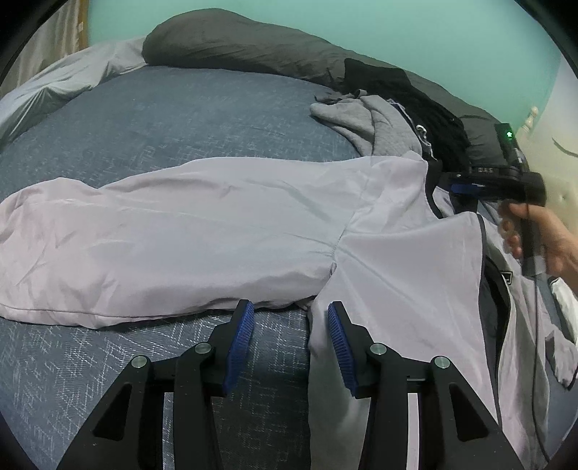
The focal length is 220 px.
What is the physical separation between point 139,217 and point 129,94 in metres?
0.434

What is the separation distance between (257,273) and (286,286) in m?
0.021

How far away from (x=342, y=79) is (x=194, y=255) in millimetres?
695

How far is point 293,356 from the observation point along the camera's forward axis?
0.446 ft

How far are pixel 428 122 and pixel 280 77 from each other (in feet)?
1.431

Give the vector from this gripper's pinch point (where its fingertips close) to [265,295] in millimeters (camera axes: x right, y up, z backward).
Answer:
(-15, 6, -9)

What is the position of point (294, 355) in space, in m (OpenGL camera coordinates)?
(0.003, -0.070, -0.137)

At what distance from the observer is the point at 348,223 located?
184 mm

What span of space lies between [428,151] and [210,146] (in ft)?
1.296

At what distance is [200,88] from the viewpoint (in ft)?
1.201

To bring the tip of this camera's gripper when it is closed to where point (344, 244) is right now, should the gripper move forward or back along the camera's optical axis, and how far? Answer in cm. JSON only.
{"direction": "forward", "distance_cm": 3.7}

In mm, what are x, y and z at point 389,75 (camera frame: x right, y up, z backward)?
(315, 550, -483)

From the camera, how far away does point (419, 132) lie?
33.7 centimetres

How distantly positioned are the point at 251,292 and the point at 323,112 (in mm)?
372

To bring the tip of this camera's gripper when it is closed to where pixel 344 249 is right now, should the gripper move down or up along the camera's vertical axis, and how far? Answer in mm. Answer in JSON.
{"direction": "up", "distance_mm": 36}

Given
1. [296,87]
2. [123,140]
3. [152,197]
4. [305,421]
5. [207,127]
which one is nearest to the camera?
[305,421]

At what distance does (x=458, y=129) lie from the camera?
34.4 centimetres

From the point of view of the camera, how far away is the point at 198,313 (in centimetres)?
13.3

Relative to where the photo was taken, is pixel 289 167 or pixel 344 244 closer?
pixel 344 244

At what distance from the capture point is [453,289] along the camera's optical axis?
0.622 ft

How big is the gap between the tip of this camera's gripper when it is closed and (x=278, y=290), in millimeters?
15

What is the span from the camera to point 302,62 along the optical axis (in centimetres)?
48.9

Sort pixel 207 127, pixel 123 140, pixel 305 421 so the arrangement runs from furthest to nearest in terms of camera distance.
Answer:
pixel 207 127, pixel 123 140, pixel 305 421

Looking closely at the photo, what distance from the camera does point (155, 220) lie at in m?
0.143

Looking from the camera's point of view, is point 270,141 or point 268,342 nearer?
point 268,342

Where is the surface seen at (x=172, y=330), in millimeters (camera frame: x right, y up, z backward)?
(-75, -51, -121)

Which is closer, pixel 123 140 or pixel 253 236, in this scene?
pixel 253 236
